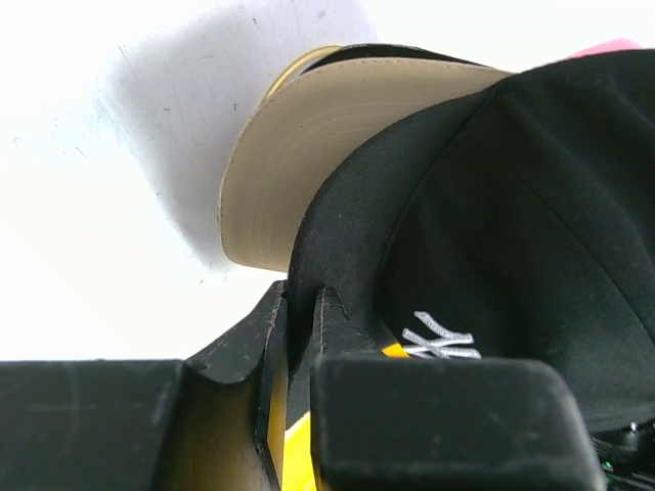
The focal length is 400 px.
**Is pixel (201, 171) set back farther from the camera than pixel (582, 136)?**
Yes.

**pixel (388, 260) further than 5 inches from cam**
Yes.

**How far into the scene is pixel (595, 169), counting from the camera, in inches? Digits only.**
6.2

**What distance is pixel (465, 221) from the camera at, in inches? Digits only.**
6.9

